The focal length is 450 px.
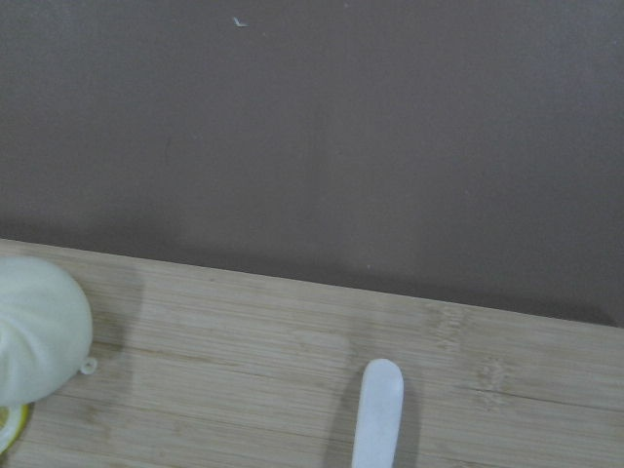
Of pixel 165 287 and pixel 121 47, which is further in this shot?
pixel 121 47

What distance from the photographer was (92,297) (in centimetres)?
20.0

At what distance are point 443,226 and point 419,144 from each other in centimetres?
4.0

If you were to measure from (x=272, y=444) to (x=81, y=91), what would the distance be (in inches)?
7.44

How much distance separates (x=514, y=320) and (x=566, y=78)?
0.381ft

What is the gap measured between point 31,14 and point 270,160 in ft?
0.465

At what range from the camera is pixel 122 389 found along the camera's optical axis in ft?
0.650

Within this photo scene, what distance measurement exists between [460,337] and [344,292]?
0.053 m

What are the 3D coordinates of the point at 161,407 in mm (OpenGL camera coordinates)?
(-66, -74, -197)

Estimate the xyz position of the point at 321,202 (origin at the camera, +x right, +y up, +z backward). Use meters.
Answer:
(0.004, 0.016, -0.215)

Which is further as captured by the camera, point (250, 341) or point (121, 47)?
point (121, 47)

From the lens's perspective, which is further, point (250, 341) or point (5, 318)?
point (250, 341)

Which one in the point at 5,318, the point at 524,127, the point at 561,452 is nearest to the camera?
the point at 5,318

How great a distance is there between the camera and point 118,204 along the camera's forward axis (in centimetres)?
21.8

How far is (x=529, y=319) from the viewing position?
0.195 m

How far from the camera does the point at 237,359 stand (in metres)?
0.197

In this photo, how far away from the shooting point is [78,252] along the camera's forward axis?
206 mm

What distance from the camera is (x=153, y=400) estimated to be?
0.198 meters

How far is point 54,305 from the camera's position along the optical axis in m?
0.174

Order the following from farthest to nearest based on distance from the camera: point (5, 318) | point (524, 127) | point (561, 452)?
point (524, 127)
point (561, 452)
point (5, 318)

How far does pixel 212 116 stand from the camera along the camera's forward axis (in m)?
0.219

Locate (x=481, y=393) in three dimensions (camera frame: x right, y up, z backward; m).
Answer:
(0.072, -0.067, -0.193)

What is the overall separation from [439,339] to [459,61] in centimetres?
12.9
